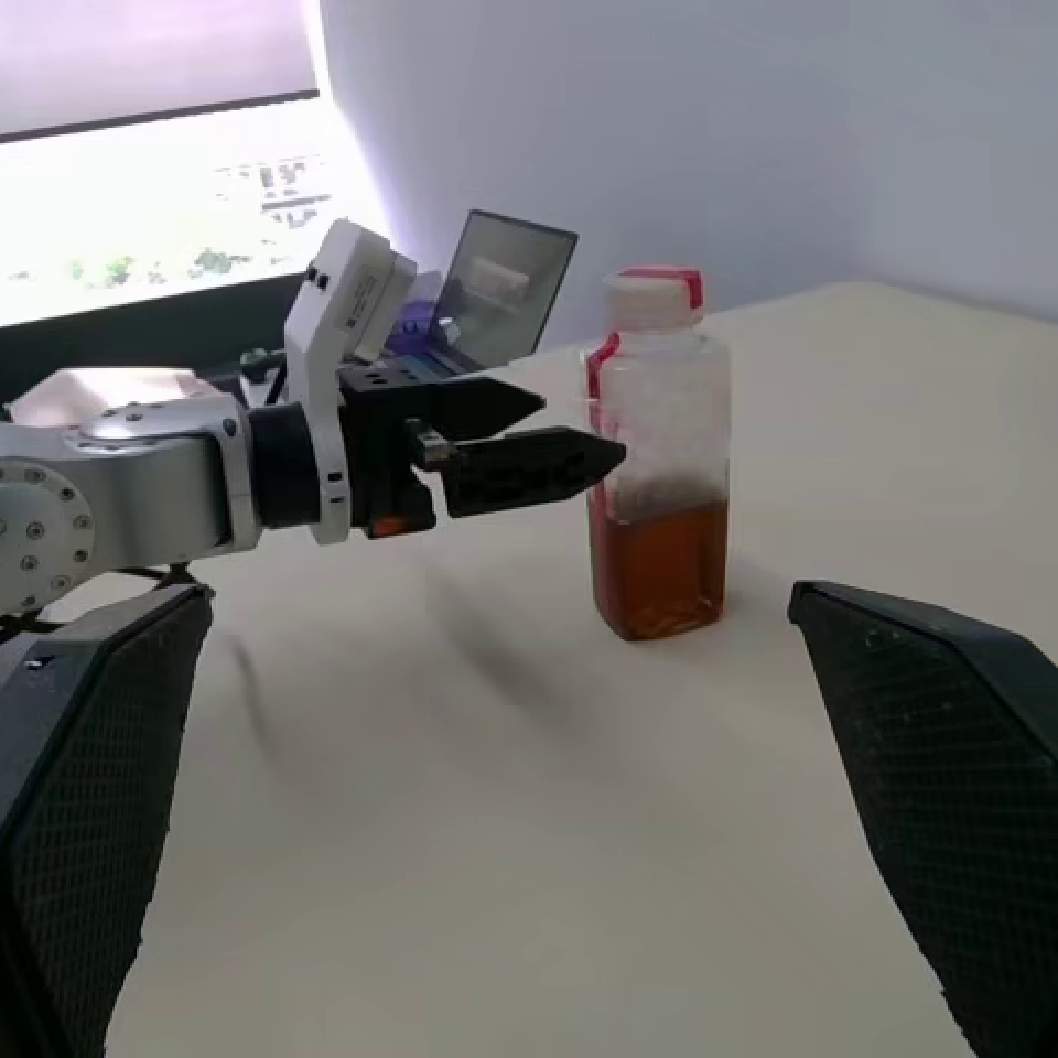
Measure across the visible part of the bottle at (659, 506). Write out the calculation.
True size ≈ 16.2 cm
Endpoints: (659, 267), (659, 638)
Size in the image = 638 - 267 = 371 px
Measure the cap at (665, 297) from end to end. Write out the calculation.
True size ≈ 3.9 cm
Endpoints: (610, 300), (704, 296)
Size in the image = sqrt((704 - 610)^2 + (300 - 296)^2) = 94 px
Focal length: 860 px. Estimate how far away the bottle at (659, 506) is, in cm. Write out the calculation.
Depth = focal length * true size / size in the image = 860 * 16.2 / 371 = 37.6 cm
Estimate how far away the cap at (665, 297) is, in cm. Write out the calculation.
Depth = focal length * true size / size in the image = 860 * 3.9 / 94 = 35.7 cm
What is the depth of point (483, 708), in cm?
36.3
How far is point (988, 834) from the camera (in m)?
0.069
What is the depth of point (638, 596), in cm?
38.3
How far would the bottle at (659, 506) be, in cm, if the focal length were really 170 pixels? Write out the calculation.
Depth = focal length * true size / size in the image = 170 * 16.2 / 371 = 7.4 cm
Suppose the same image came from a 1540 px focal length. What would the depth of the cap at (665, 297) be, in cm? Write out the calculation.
Depth = focal length * true size / size in the image = 1540 * 3.9 / 94 = 63.9 cm
